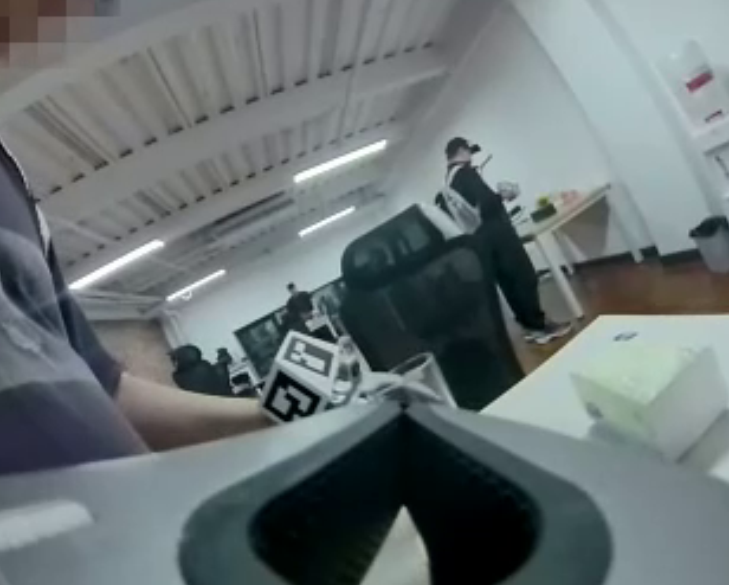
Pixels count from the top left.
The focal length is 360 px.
For this image, determine the depth of the spot at x=346, y=117. Use centimeters. No need to be exact. 401 cm.
What's the distance to the spot at x=155, y=268 from the camera position? Use centimeters. No need to be exact. 449 cm.
Give the depth of the spot at x=699, y=238 relative to the camera. Use centimeters. No need to be exact. 164 cm.
What is the depth value of the spot at x=630, y=252? Use centimeters. No need to be exact. 260 cm.
In the actual world, the spot at x=630, y=252 is how far from the spot at x=422, y=13? Use centimeters. No need to be exact. 295 cm.
At what distance from the camera does the spot at x=164, y=264 appear? Use centimeters. No need to be exact. 449 cm.
Is the spot at x=422, y=13 more distant from the camera than 200 cm? Write 1 for yes and 0 for no. 1
